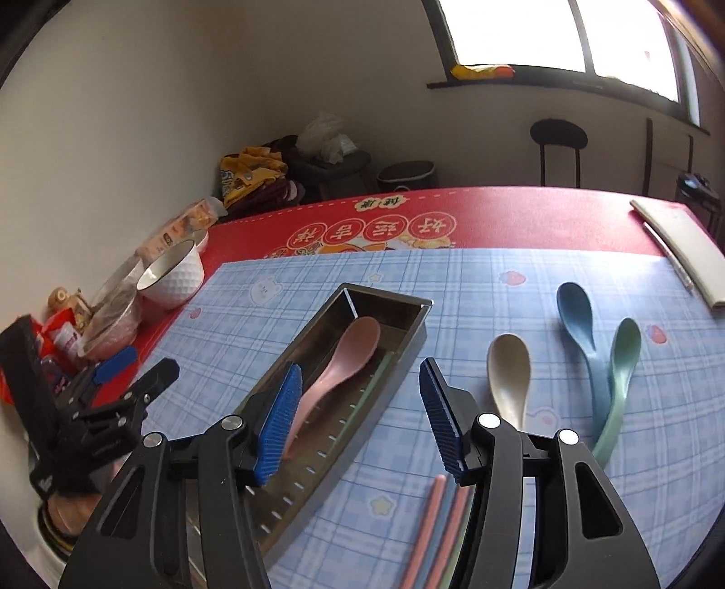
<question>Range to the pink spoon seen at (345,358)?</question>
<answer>9.5 inches</answer>
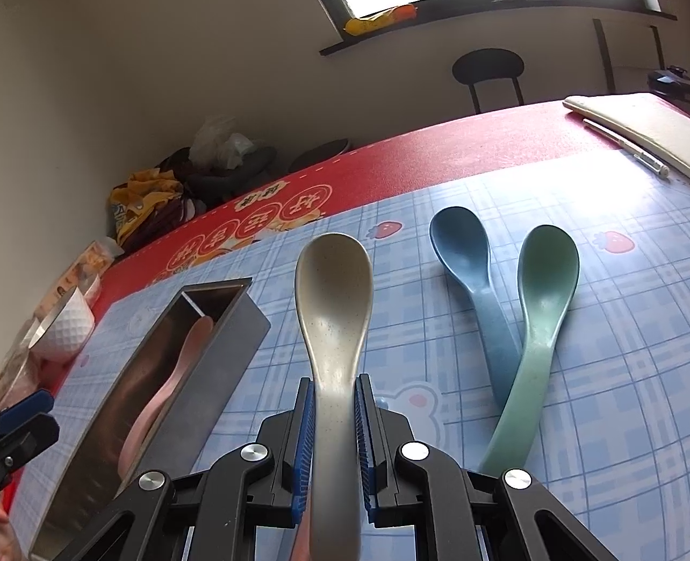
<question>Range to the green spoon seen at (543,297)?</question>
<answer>5.8 inches</answer>
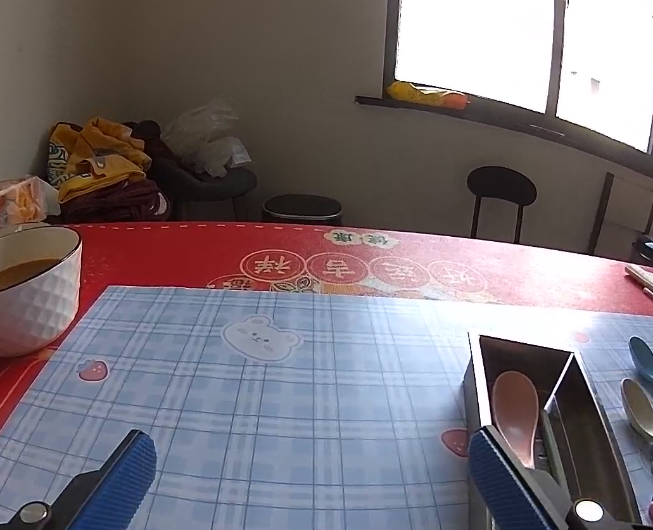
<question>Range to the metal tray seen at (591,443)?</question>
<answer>7.3 inches</answer>
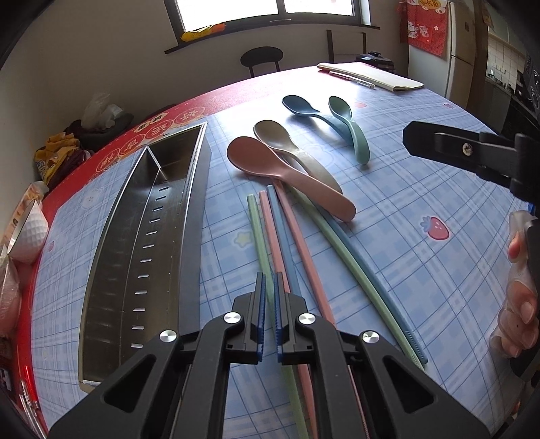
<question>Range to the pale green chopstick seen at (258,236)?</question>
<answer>6.3 inches</answer>
